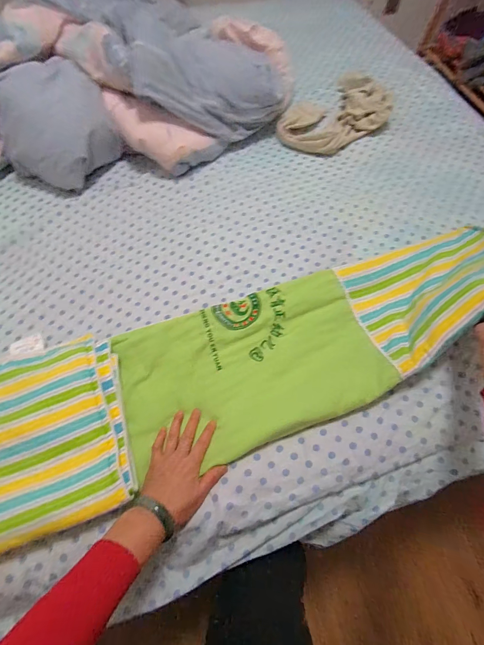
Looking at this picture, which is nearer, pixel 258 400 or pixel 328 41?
pixel 258 400

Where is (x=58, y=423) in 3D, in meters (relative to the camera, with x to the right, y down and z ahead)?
(-0.265, 0.146, 0.447)

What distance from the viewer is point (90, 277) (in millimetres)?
632

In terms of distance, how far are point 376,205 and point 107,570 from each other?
2.565 ft

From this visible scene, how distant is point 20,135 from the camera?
2.269ft

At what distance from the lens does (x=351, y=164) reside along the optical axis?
769 mm

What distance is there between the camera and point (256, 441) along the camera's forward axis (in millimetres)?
468

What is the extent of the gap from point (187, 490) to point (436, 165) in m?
0.899

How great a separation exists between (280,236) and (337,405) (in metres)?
0.369

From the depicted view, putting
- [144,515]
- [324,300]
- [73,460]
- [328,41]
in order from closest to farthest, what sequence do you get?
[144,515] < [73,460] < [324,300] < [328,41]

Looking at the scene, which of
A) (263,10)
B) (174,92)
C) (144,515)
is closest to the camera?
(144,515)

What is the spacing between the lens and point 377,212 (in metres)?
0.685

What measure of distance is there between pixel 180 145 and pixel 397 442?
72.8 centimetres

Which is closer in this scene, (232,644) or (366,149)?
(232,644)

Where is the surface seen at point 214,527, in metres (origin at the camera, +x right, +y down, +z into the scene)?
(-0.038, 0.284, 0.428)

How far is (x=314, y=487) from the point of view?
452 millimetres

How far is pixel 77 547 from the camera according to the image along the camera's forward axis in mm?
419

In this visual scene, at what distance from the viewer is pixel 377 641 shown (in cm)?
78.4

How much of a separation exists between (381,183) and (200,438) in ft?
2.247

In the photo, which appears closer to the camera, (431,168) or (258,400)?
(258,400)

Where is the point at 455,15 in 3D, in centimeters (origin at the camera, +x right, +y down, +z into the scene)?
(124.3, -178.7, 179.7)

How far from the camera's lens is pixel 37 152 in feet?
2.292

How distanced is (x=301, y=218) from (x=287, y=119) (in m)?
0.362
